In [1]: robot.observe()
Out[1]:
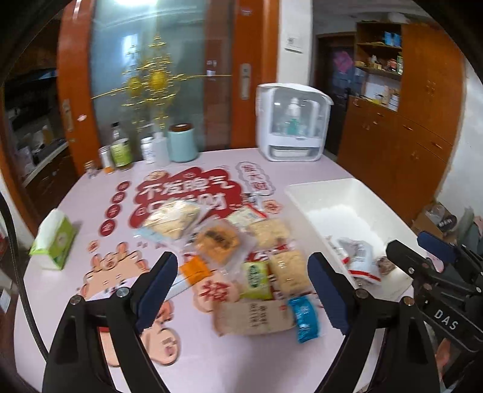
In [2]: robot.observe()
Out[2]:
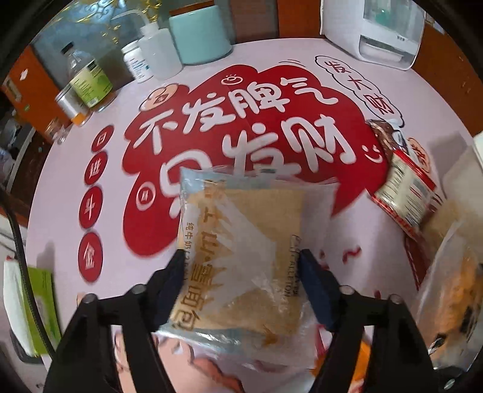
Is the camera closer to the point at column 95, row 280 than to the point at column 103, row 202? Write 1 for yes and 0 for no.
1
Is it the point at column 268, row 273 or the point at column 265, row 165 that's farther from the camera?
the point at column 265, row 165
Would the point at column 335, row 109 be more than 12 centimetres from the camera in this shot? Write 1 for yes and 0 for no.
1
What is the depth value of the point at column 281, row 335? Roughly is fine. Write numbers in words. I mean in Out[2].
ten centimetres
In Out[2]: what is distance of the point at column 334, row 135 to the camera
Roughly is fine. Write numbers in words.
eighteen centimetres
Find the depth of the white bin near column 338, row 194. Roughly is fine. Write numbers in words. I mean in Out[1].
forty-six centimetres
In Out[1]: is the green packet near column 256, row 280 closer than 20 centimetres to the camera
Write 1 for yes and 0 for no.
0
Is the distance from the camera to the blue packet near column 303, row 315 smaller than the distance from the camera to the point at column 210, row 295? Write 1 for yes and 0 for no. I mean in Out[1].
1
